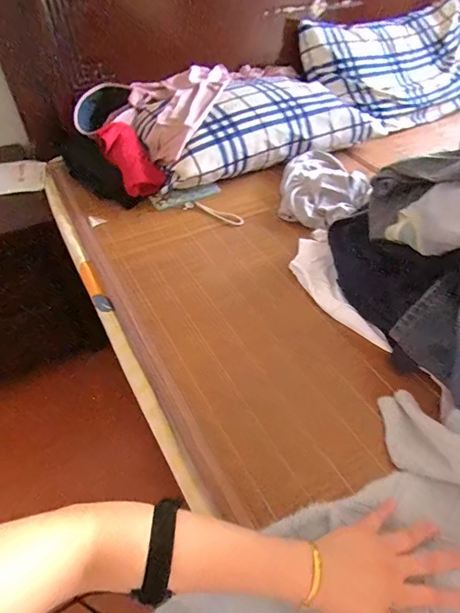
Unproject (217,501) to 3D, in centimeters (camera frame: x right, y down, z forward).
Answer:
(-1.5, 24.0, 47.5)

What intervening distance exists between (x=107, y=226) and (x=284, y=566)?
2.275 ft

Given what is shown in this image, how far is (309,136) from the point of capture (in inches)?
37.38

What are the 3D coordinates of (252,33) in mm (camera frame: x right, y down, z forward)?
(86, -1056, 1495)

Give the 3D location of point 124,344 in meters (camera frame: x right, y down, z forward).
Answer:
(-0.168, 0.061, 0.614)

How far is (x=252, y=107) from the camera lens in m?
0.917

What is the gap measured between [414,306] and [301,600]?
0.404 meters

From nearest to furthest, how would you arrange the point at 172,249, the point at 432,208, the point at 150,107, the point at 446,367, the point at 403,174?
1. the point at 446,367
2. the point at 432,208
3. the point at 403,174
4. the point at 172,249
5. the point at 150,107

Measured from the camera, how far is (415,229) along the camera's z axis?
2.014 ft

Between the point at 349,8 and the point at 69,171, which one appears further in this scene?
the point at 349,8

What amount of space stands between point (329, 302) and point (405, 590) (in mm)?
404

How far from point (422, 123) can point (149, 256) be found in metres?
0.961

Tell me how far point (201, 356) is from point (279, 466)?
0.648 feet

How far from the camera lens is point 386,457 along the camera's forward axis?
20.06 inches

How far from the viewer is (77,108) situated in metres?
0.931

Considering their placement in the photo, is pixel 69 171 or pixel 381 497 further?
pixel 69 171

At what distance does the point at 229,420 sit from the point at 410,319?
30.7 centimetres

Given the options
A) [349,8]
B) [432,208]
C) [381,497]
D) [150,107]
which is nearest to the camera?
[381,497]

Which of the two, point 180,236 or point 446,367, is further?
point 180,236

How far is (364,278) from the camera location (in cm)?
64.9

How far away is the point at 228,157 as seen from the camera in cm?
85.8

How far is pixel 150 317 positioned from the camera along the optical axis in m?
0.656

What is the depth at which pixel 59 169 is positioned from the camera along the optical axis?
943 mm
